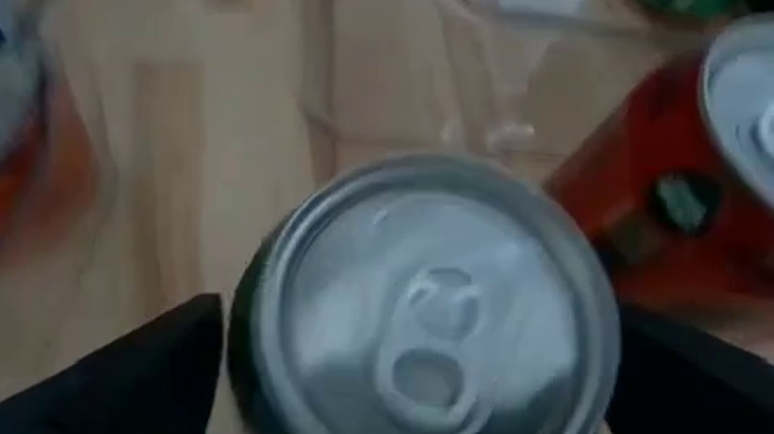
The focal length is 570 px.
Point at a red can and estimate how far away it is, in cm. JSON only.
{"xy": [722, 188], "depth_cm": 10.9}
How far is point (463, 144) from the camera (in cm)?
25.1
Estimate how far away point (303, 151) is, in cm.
24.1
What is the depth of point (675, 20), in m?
0.30
